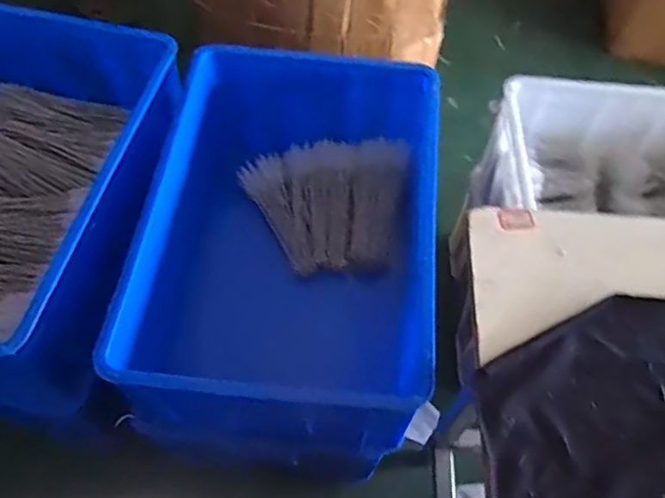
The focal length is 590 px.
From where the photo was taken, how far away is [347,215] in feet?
3.52

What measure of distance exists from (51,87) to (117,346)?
0.64 metres

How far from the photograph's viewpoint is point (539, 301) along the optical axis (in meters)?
0.57

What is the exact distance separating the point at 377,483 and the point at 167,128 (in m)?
0.73

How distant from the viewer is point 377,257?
103.6 cm

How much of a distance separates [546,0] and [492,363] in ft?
5.42

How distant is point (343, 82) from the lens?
1.06 m

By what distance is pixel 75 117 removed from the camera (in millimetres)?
1099

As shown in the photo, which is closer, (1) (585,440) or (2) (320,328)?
(1) (585,440)

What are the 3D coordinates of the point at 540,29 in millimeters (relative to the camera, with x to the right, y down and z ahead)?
(651, -688, 1871)

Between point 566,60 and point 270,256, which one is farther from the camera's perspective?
point 566,60

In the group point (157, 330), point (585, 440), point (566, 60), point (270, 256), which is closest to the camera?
point (585, 440)

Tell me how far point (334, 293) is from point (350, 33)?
2.096 ft

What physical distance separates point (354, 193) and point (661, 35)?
125.4 centimetres

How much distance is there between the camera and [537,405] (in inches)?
20.27

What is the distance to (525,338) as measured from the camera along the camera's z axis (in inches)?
21.61

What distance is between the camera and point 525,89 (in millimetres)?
1043

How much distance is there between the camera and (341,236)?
3.481 ft

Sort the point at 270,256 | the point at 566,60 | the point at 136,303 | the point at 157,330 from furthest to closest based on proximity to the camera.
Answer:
the point at 566,60, the point at 270,256, the point at 157,330, the point at 136,303

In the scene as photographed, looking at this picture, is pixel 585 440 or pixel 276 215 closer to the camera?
pixel 585 440

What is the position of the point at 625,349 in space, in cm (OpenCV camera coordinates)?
(27.0, 9.3, 54.1)

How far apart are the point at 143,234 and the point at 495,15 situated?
1441 mm

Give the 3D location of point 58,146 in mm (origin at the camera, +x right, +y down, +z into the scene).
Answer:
(-479, -180, 1052)
